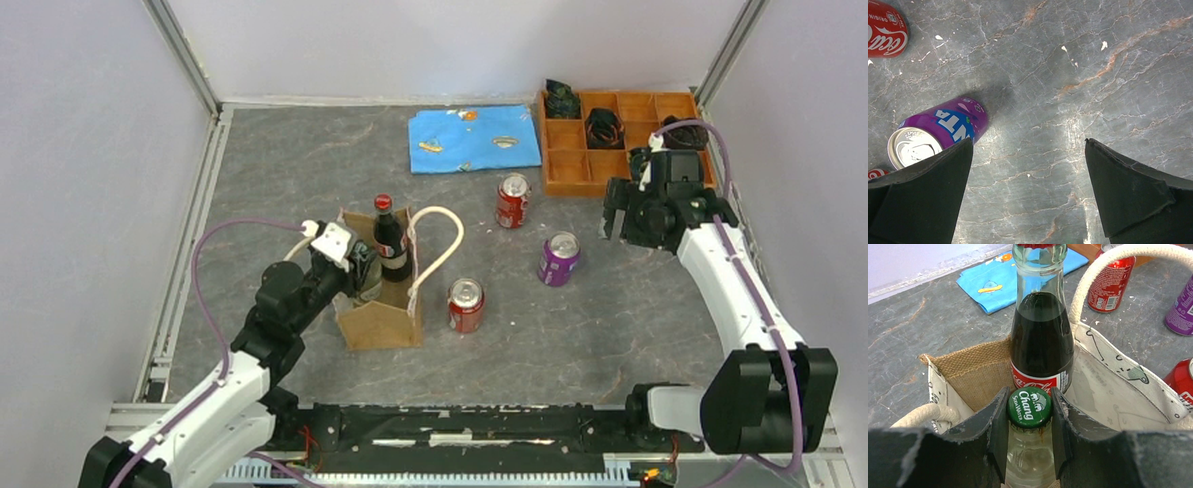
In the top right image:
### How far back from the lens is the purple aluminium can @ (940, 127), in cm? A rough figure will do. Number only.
18

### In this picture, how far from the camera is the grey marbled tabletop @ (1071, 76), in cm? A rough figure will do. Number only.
25

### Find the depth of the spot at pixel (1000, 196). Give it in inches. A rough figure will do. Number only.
13

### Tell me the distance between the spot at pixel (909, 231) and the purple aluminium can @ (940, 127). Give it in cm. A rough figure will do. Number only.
11

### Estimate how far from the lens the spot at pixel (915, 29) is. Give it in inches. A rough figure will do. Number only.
10

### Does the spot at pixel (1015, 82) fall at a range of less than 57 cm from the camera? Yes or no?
yes

